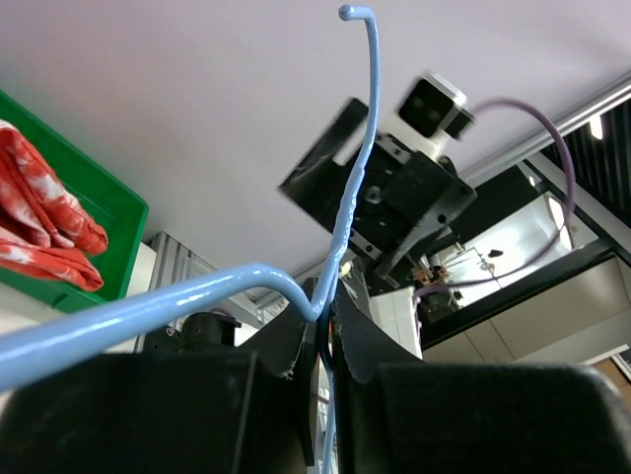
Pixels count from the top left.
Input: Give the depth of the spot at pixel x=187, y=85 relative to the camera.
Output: 0.586 meters
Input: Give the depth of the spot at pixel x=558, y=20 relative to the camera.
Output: 0.618 meters
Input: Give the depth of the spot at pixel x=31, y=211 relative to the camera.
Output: 0.423 meters
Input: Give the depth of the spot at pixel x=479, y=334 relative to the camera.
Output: 4.104 meters
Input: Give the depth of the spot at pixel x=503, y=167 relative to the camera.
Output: 0.788 meters
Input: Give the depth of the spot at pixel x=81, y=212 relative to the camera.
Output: 0.468 meters
